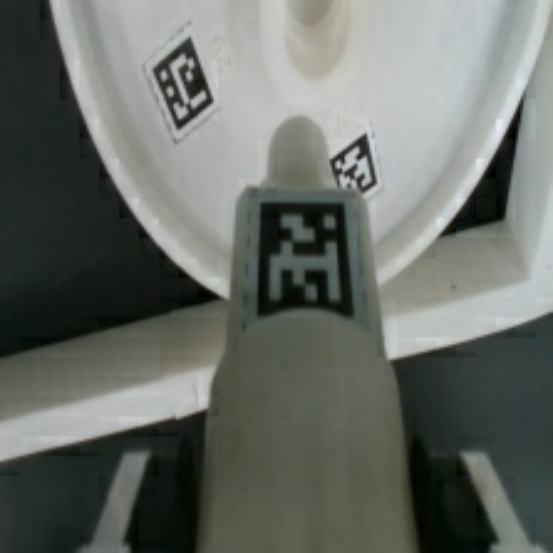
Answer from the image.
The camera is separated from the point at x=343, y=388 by 7 centimetres.
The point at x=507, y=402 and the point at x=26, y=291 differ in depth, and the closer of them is the point at x=26, y=291.
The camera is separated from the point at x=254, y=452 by 7 centimetres.
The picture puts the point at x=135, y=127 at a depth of 18 centimetres.
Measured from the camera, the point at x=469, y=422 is 30 centimetres away.
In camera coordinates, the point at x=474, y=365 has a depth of 28 centimetres.
